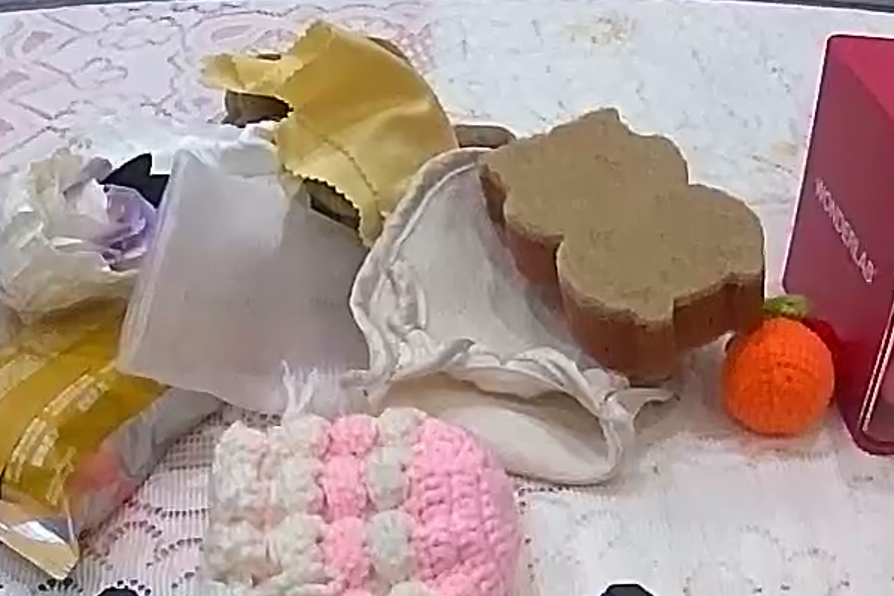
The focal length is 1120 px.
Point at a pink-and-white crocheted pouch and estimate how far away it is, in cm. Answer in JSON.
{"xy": [361, 535], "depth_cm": 31.5}
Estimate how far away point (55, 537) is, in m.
0.332
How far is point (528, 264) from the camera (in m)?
0.408
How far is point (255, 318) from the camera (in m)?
0.395
